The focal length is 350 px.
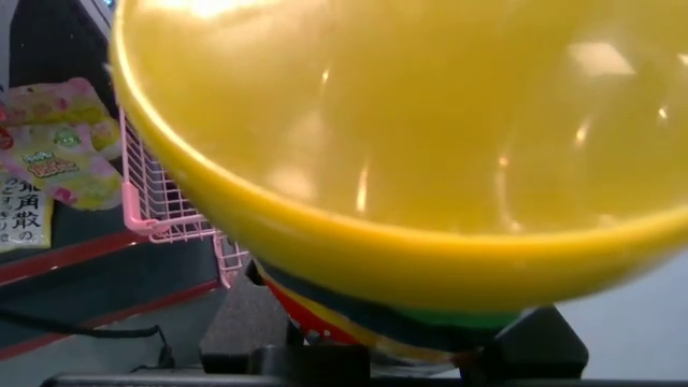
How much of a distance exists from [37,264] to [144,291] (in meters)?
0.378

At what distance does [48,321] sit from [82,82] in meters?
0.767

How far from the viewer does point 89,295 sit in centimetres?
102.6

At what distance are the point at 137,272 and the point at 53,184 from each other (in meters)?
0.493

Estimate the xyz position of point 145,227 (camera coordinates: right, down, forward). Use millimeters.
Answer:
(-270, 45, 491)

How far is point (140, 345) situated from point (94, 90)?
0.785m

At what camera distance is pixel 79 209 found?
2.335 feet

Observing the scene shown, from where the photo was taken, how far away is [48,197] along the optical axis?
0.705 m

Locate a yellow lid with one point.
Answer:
(409, 140)

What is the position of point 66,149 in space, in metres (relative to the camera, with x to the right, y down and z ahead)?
(-0.454, -0.075, 0.586)

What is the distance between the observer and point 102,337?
3.445 feet

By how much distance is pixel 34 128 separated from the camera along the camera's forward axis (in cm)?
57.1

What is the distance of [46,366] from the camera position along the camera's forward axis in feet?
3.322

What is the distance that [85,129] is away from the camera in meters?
0.578

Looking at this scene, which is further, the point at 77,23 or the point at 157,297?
the point at 157,297

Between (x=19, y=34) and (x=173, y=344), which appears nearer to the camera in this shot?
(x=19, y=34)

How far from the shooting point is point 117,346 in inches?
41.34
